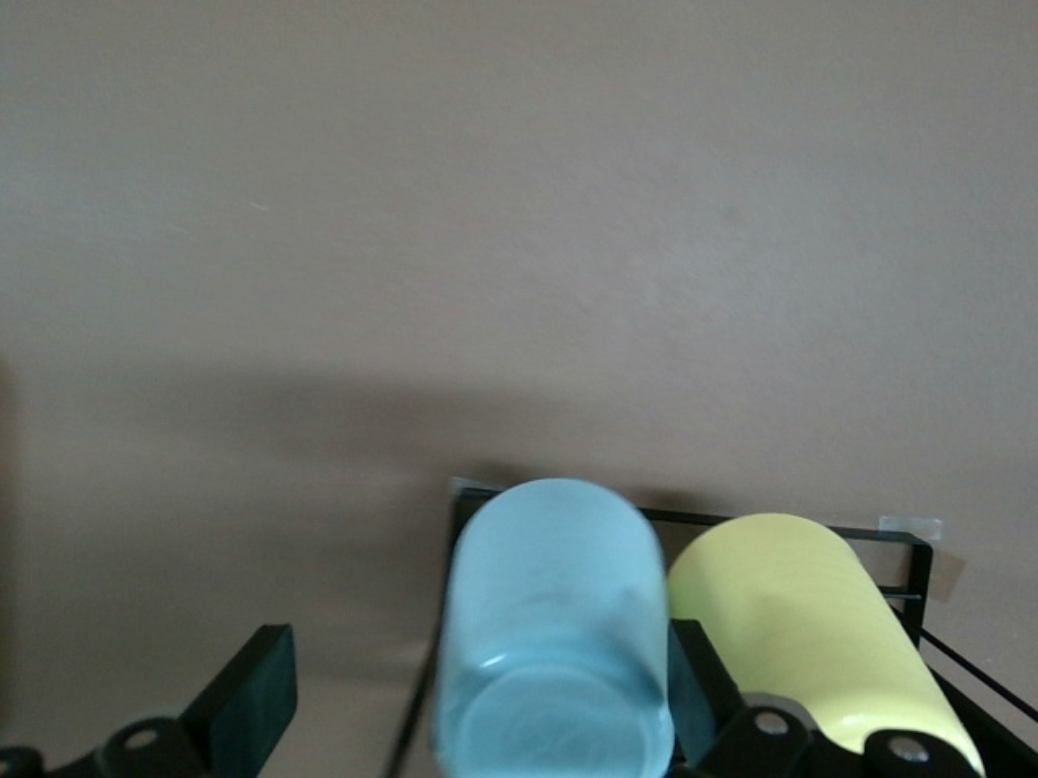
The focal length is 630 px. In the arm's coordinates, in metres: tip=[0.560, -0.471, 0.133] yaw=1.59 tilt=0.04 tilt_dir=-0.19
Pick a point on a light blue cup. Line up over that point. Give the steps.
Light blue cup: pixel (553, 647)
Where the gripper would land: (484, 633)
Offset right in the image ~ 0.018 m
Offset up in the image ~ 0.003 m
Image right, in the arm's axes = (cos(yaw), sin(yaw)) = (cos(1.59), sin(1.59)) = (-0.019, 1.000)
Image up, in the arm's axes = (-sin(yaw), cos(yaw)) = (-1.000, -0.019)
Move = offset right * image right + offset up * image up = 0.018 * (-0.019, 1.000) + 0.003 * (-1.000, -0.019) = (-0.003, 0.018) m
Goal = tip + move = (0.560, -0.471) + (-0.003, 0.018) = (0.557, -0.453) m
Distance to move = sqrt((-0.003)**2 + 0.018**2) = 0.018 m
Lined up before the move (within 0.02 m)? 0.018 < 0.02, so yes
